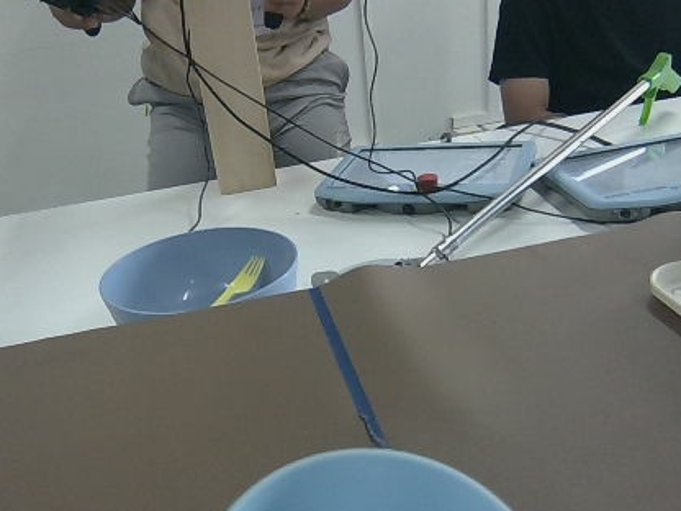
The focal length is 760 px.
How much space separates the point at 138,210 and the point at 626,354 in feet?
2.802

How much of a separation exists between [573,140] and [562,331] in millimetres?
590

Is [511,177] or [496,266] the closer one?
[496,266]

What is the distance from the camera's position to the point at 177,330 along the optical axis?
2.030ft

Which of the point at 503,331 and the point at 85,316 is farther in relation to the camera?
the point at 85,316

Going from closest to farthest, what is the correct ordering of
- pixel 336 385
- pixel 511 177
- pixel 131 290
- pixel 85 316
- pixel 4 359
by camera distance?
pixel 336 385, pixel 4 359, pixel 131 290, pixel 85 316, pixel 511 177

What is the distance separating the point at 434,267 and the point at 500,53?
41.23 inches

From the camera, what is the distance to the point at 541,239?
93.8 centimetres

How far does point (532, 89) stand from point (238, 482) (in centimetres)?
129.3

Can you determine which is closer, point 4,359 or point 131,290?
point 4,359

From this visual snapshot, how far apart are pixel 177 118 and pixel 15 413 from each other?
1032 mm

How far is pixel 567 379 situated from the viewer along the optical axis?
0.503 m

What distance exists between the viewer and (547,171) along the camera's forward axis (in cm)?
103.7

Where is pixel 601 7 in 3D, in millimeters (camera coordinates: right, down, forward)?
(506, -481, 1532)

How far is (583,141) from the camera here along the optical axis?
109.2cm

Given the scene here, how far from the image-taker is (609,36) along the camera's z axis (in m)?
1.541

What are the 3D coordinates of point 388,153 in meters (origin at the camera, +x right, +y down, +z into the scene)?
(0.075, -0.160, 1.208)

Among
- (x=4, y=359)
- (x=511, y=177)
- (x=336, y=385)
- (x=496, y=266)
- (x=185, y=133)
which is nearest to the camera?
(x=336, y=385)

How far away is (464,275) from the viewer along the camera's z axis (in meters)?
0.649

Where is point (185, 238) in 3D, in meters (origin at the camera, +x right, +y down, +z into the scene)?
(-0.168, -0.019, 0.823)

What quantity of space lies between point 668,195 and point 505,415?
22.46 inches

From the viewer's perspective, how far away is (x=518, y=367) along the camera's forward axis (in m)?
0.521

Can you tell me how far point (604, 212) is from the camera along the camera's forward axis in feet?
3.114
